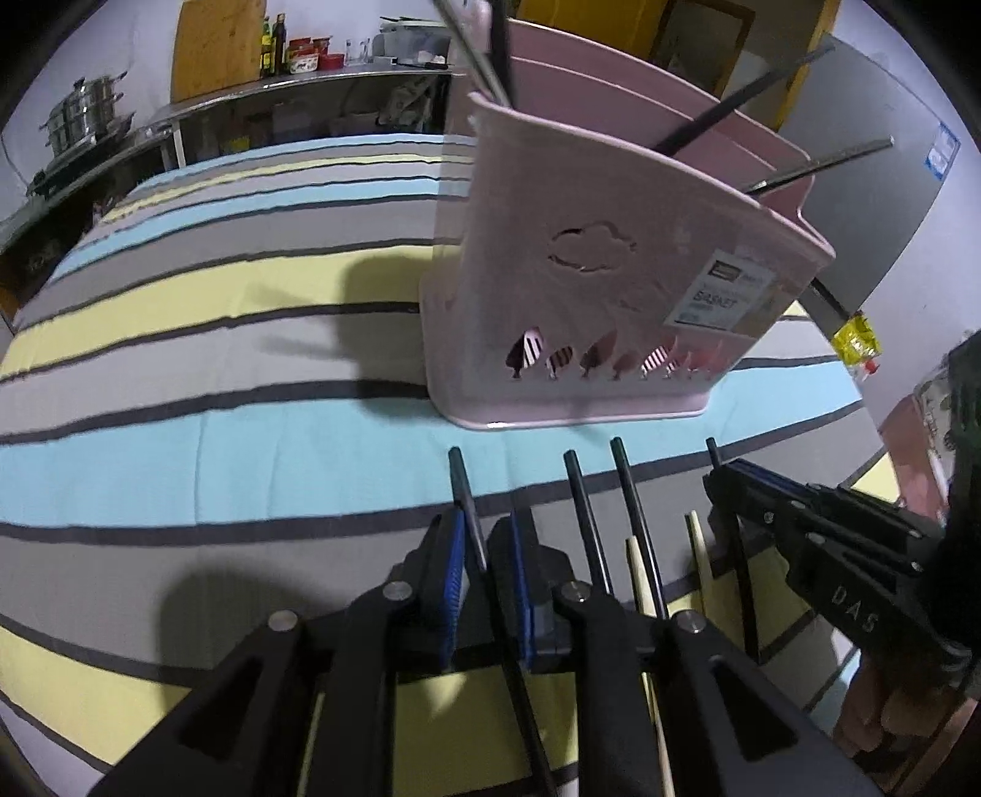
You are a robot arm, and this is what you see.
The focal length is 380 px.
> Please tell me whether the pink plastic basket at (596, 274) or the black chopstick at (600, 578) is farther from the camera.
black chopstick
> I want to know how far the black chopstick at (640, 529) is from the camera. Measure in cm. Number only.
13.1
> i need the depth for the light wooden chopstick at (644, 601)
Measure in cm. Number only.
11.7
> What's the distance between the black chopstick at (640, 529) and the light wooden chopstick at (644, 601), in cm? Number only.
2.8
